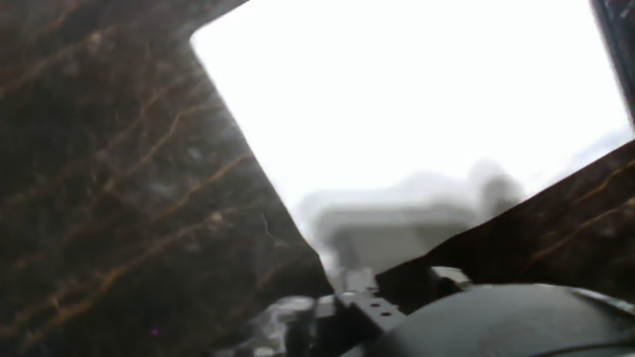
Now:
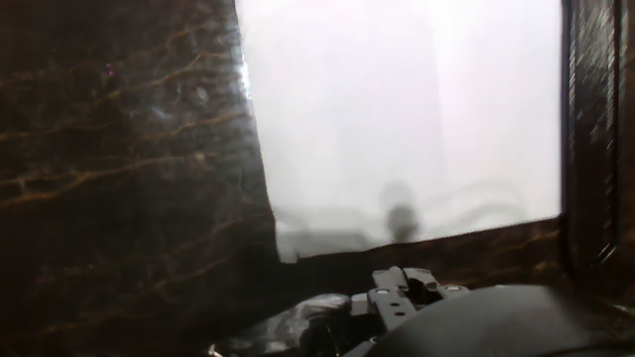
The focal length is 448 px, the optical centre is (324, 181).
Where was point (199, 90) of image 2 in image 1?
[191, 151]
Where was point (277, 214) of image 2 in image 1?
[317, 247]
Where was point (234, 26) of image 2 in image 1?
[201, 71]
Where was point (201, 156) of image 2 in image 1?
[218, 215]
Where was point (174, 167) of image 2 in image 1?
[194, 236]
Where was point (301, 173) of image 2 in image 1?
[325, 197]
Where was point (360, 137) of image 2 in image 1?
[374, 137]
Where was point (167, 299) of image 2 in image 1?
out of view
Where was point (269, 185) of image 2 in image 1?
[297, 221]
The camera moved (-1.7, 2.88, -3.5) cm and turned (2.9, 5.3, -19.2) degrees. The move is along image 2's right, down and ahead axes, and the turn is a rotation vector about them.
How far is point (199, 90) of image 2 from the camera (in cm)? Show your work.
Match in image 1: (191, 151)
Lens distortion: small
With the camera's turn undone = (191, 151) rotated by (-2.9, -5.3, 19.2) degrees = (160, 123)
Shift in x = 160 - 199 = -39 px
Pixels from centre = 160 - 324 = -164 px
Depth = (focal length · move right - pixels from centre · move ahead) / shift = (448 · (-1.7) - (-164) · (-3.5)) / (-39) = (-761.6 - 574) / (-39) = -1335.6 / (-39) = 34.2 cm
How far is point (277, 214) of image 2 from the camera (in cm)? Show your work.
Match in image 1: (317, 247)
Lens distortion: small
With the camera's turn undone = (317, 247) rotated by (-2.9, -5.3, 19.2) degrees = (250, 258)
Shift in y = 258 - 214 = 44 px
Pixels from centre = 258 - 181 = 77 px
Depth = (focal length · move down - pixels from centre · move ahead) / shift = (448 · 2.88 - 77 · (-3.5)) / 44 = (1290.24 - (-269.5)) / 44 = 1559.74 / 44 = 35.4 cm
